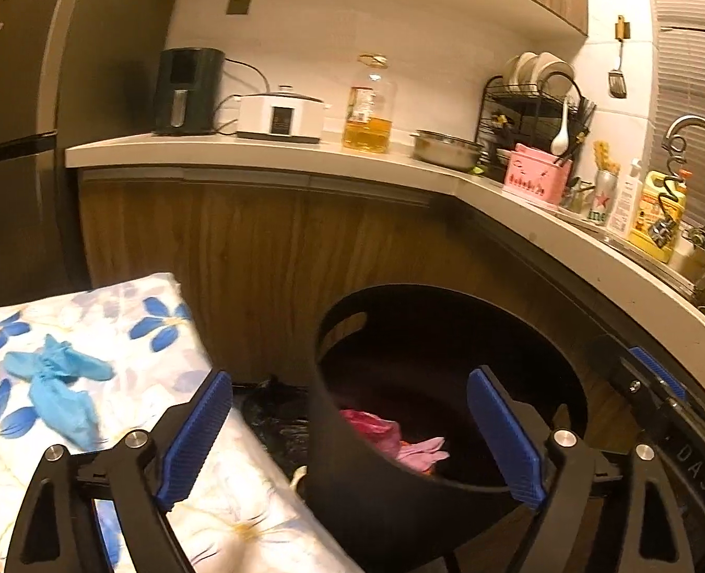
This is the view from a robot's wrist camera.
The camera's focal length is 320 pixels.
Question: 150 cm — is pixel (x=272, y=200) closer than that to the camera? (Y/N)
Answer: Y

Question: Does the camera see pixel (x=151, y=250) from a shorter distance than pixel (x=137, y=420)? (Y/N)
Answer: N

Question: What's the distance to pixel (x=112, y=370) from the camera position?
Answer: 22.8 cm

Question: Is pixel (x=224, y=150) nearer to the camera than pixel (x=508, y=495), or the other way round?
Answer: Pixel (x=508, y=495)

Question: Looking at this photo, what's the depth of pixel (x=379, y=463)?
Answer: 14.1 cm

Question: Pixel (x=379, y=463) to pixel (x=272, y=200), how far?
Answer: 63.8 cm

